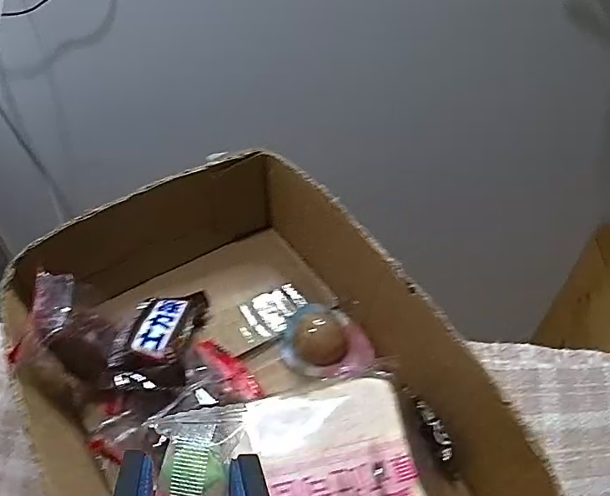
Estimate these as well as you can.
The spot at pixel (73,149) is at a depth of 0.654 metres.
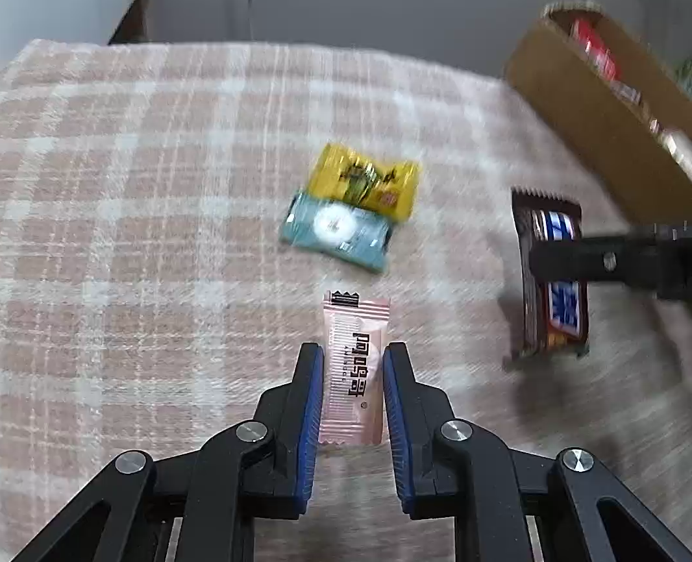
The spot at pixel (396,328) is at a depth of 0.162 metres.
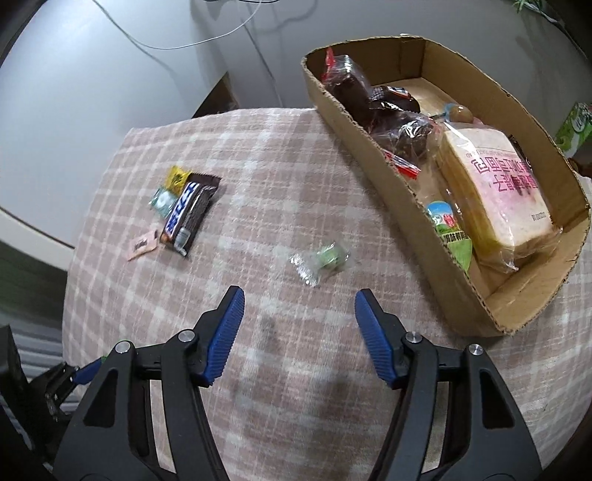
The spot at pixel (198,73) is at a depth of 0.452 metres.
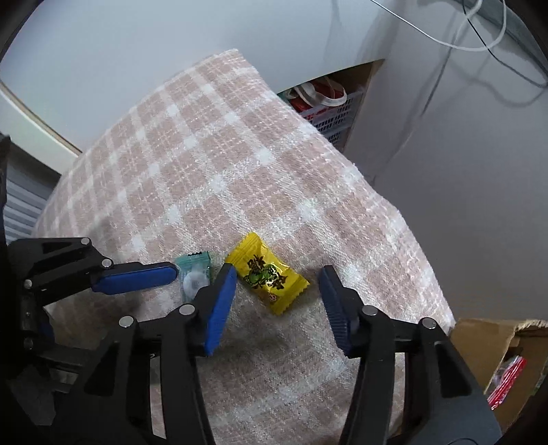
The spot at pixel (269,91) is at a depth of 0.164 metres.
